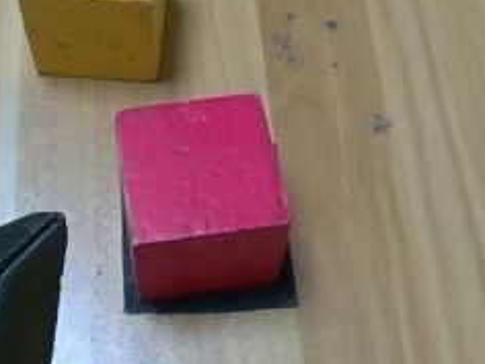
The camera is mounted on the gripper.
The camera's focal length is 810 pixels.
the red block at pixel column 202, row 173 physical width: 3.8cm
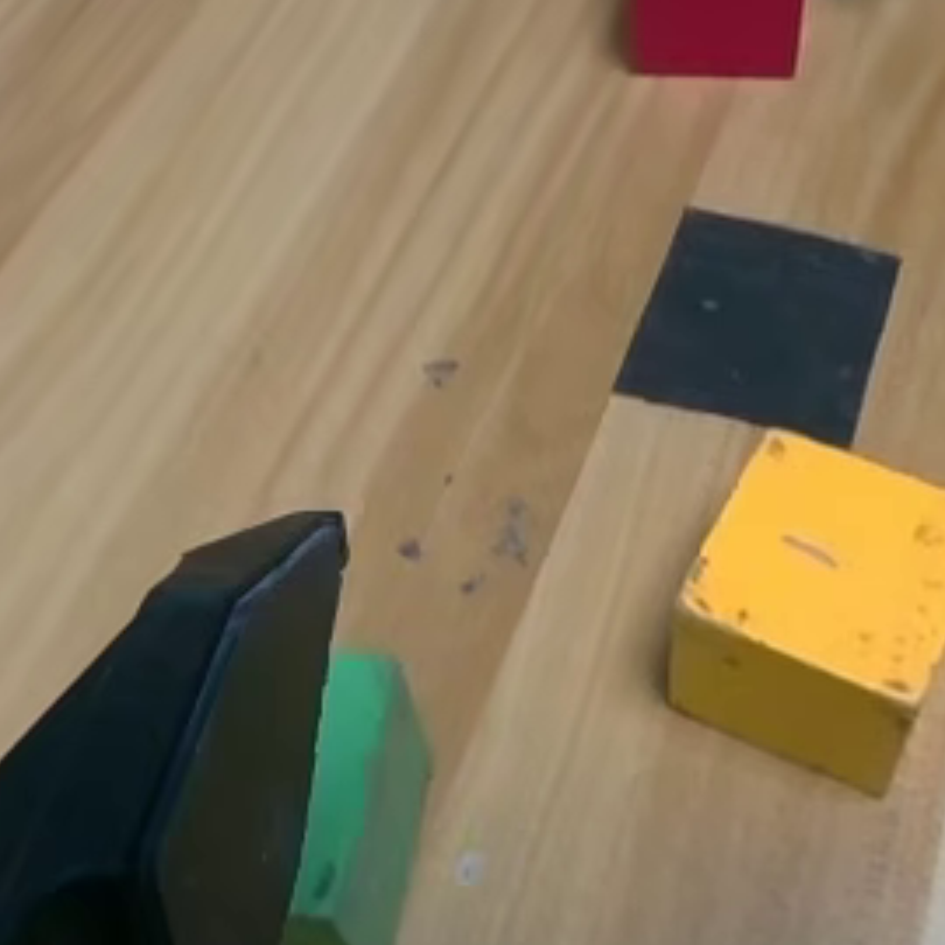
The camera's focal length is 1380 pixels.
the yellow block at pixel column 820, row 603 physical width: 3.8cm
